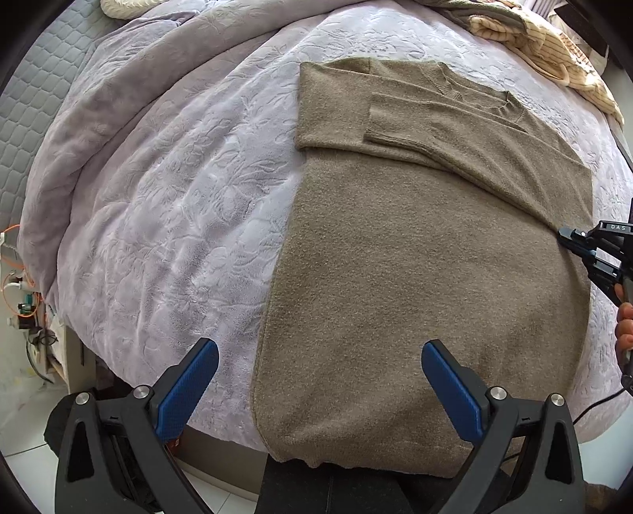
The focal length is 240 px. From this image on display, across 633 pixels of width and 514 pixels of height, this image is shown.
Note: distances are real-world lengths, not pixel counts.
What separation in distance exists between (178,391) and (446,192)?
27.1 centimetres

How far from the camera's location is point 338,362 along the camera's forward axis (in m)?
0.21

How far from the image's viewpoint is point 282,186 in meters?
0.24

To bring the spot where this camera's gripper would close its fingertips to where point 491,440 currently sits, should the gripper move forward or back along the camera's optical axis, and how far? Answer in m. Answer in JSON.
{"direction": "back", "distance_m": 0.089}

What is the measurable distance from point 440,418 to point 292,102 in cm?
39.7

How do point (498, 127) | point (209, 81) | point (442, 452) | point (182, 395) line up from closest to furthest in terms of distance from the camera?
point (182, 395) < point (442, 452) < point (498, 127) < point (209, 81)

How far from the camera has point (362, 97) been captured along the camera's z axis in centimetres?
24.7

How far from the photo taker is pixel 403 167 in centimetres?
23.4

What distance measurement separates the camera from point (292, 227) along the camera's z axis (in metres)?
0.23

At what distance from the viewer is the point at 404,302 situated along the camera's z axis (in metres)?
0.21

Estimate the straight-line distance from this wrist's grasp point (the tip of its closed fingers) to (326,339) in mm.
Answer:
87

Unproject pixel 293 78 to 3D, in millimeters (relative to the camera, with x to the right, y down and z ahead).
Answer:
(-35, -271, 265)

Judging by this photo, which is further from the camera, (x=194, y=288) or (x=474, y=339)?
(x=194, y=288)

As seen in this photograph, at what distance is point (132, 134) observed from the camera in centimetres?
27.0

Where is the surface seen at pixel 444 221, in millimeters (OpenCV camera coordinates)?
(127, -48, 218)

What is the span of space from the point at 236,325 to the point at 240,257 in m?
0.07

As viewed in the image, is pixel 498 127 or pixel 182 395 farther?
pixel 498 127

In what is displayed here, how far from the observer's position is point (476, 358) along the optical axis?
0.19 meters

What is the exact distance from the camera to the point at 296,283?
0.737ft

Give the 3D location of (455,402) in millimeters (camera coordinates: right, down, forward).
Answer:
(52, 50, 72)

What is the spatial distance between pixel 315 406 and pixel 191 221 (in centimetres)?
23.5

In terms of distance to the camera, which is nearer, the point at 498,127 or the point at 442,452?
the point at 442,452

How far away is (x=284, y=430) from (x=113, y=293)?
28.3 centimetres

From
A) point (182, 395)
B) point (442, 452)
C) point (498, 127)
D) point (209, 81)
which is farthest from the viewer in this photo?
point (209, 81)

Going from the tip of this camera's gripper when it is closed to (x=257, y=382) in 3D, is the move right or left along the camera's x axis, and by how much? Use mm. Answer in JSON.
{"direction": "left", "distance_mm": 57}

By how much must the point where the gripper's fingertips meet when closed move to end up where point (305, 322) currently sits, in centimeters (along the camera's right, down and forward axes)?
(-1.1, 1.3, 8.8)

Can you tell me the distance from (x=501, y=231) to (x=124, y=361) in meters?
0.48
